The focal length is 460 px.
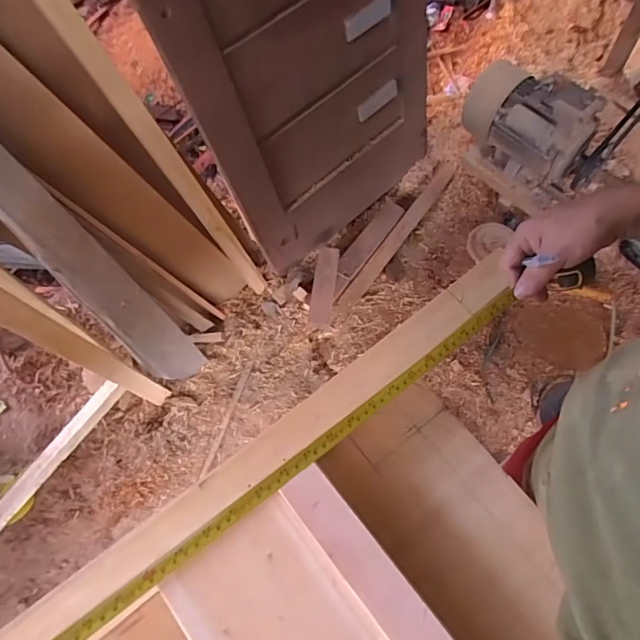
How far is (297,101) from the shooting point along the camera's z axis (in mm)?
1269

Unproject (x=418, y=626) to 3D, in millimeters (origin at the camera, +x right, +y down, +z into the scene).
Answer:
(98, 303, 426)

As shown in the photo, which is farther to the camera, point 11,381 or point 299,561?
point 11,381

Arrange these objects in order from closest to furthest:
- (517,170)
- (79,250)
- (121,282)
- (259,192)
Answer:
1. (79,250)
2. (121,282)
3. (259,192)
4. (517,170)

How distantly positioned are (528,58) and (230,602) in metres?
2.227

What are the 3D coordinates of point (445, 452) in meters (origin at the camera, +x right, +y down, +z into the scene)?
(0.161, 0.169, 0.558)

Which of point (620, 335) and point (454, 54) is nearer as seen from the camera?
point (620, 335)

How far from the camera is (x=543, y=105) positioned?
1.412 metres

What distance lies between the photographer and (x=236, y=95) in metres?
1.160

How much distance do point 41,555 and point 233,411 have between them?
66.1 cm

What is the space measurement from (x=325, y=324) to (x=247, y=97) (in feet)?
2.310

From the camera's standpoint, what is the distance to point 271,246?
1568 millimetres

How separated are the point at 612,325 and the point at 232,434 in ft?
4.296

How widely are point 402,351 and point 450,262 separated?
3.935 feet

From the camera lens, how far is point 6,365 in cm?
154.4

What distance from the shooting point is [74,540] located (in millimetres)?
1377

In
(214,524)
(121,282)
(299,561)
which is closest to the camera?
(214,524)

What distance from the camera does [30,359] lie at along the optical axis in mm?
1564

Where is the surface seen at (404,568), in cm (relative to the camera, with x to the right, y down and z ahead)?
(10.1, 29.5, 51.6)

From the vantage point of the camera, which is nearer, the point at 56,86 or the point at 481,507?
the point at 481,507

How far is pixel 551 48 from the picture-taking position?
1.918m

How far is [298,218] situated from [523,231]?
1.137m

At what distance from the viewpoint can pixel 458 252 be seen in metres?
1.666
